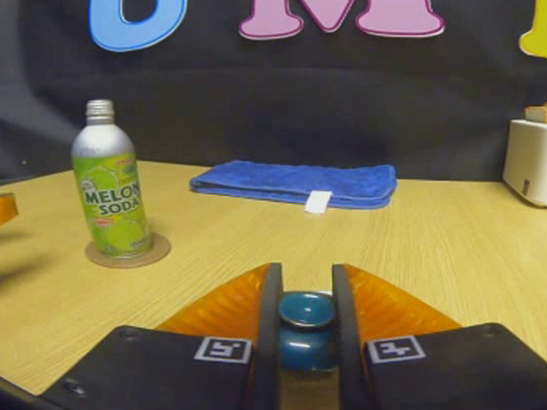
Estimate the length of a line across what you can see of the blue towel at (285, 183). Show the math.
Physical size ≈ 35.1 cm
Endpoints: (191, 181), (394, 187)
Apparent size = √((394 - 191)² + (187 - 181)²) = 203 px
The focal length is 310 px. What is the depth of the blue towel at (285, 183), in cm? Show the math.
Depth = focal length · physical size / apparent size = 310 · 35.1 / 203 = 53.6 cm
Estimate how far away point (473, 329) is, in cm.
6.5
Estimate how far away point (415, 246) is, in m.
0.315
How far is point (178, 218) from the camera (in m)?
0.382
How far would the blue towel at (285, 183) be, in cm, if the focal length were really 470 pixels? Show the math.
Depth = focal length · physical size / apparent size = 470 · 35.1 / 203 = 81.3 cm
